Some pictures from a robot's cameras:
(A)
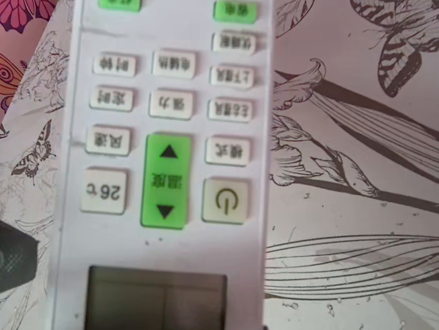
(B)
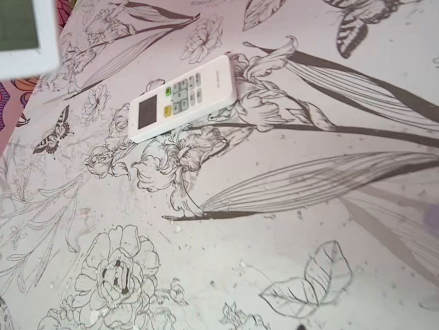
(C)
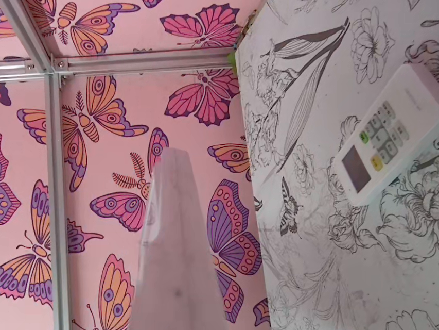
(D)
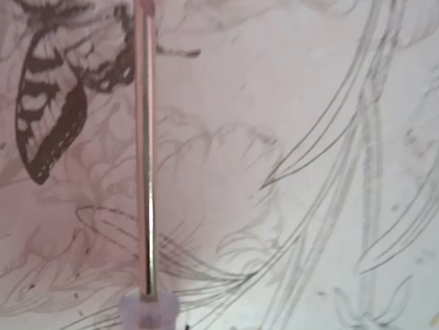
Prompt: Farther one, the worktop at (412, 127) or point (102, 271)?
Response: The worktop at (412, 127), it's more distant.

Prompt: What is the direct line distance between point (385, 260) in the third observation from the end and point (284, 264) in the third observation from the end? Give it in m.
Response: Looks like 0.064m.

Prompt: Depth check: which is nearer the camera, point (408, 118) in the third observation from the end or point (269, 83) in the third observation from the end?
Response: Point (408, 118) in the third observation from the end.

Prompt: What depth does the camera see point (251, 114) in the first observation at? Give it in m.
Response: It's roughly 0.090m from the lens.

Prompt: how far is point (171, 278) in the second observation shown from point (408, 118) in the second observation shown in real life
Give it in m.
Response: Approximately 0.220m.

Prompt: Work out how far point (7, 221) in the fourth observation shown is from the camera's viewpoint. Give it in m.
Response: Around 0.103m.

